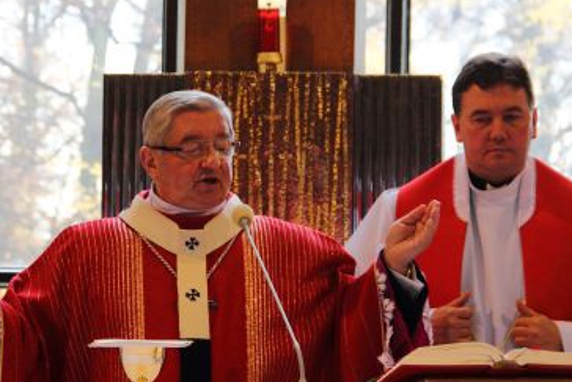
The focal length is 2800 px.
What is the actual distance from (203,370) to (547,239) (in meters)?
1.60

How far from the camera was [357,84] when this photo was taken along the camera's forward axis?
10.8 meters

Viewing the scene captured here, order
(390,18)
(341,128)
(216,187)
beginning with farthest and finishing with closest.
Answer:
(390,18)
(341,128)
(216,187)

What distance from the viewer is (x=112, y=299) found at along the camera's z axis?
8746 millimetres

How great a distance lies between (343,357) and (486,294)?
51.9 inches

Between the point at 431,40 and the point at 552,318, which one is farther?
the point at 431,40

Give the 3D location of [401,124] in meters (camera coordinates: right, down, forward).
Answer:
(0.45, -0.26, 10.86)

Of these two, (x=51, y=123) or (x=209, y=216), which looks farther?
(x=51, y=123)

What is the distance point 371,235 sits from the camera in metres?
9.81

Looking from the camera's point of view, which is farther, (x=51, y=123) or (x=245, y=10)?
(x=51, y=123)

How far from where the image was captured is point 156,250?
352 inches

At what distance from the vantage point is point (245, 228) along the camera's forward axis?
7.29 m

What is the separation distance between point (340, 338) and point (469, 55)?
5.09m

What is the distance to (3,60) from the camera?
44.9 ft

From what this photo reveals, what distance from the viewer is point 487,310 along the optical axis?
951cm

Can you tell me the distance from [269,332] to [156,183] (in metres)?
0.68

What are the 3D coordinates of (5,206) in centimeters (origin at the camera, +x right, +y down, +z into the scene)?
(-136, 8, 1355)

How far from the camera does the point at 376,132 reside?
10.8 meters

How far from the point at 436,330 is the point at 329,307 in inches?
14.0

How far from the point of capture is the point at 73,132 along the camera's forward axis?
13.7 metres

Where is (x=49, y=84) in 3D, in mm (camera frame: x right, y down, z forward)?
(-1160, -524, 13721)

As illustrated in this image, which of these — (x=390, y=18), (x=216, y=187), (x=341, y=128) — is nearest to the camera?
(x=216, y=187)

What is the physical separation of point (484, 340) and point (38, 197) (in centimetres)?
468
